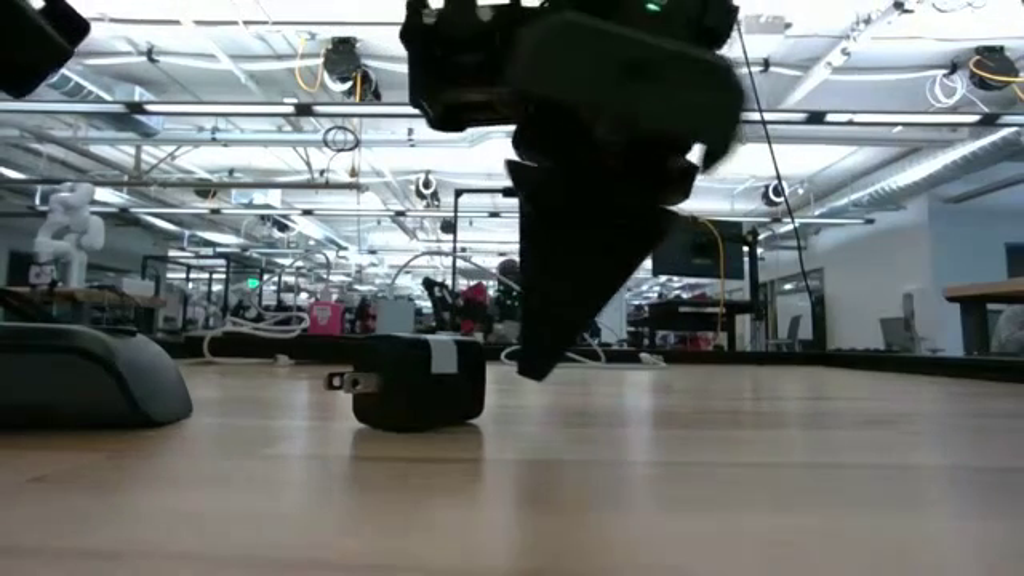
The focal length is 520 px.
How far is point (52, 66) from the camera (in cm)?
27.8
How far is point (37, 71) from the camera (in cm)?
27.5
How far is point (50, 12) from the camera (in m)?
0.28
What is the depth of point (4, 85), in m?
0.26
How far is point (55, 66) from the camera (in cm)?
27.9
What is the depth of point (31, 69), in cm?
27.5
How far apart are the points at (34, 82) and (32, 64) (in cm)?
1.0
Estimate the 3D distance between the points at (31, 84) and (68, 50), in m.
0.03
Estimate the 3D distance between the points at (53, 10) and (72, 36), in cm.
1.7
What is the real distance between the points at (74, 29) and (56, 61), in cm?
2.0
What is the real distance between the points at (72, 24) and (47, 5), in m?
0.01
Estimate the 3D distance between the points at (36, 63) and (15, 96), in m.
0.02
